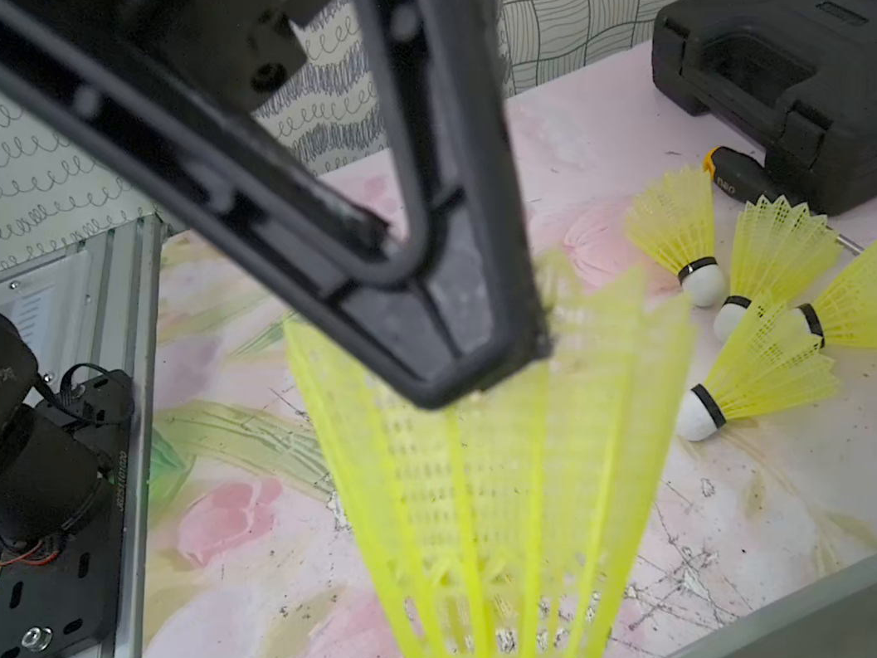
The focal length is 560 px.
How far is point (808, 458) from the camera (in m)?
0.297
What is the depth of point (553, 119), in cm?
52.3
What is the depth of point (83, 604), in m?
0.315
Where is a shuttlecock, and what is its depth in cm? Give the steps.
Location: (674, 210)
Opposite edges: (637, 246), (713, 234)
Size in the image = √((713 − 637)² + (246 − 234)²) = 77 px
Actual size ≈ 4.8 cm
Depth = focal length × actual size ÷ size in the image = 560 × 4.8 ÷ 77 = 34.9 cm
